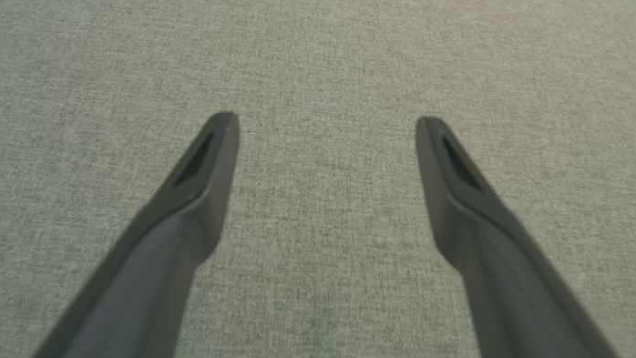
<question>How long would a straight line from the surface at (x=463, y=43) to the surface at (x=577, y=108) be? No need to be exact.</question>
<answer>0.07 meters</answer>
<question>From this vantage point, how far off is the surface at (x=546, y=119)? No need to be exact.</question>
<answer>0.24 meters</answer>
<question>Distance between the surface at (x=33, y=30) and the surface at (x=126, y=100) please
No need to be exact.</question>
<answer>0.07 meters</answer>
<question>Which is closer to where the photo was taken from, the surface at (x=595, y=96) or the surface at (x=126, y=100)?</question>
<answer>The surface at (x=126, y=100)</answer>
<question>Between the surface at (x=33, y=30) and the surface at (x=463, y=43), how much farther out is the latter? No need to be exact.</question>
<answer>0.05 meters</answer>
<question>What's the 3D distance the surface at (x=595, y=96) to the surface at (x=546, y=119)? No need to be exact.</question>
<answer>0.05 meters</answer>
